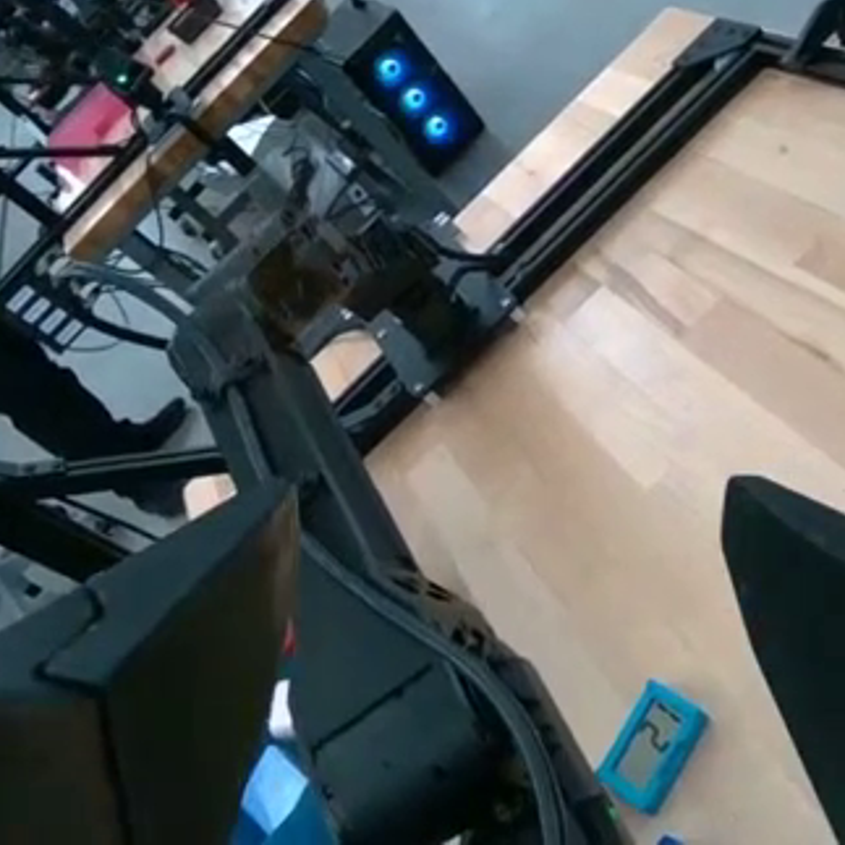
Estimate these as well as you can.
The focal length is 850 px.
Tell me how long the small blue digital clock is, end to end.
A: 0.107 metres
B: 0.062 metres
B
Report the depth value at the small blue digital clock.
A: 0.470 metres
B: 0.830 metres
A
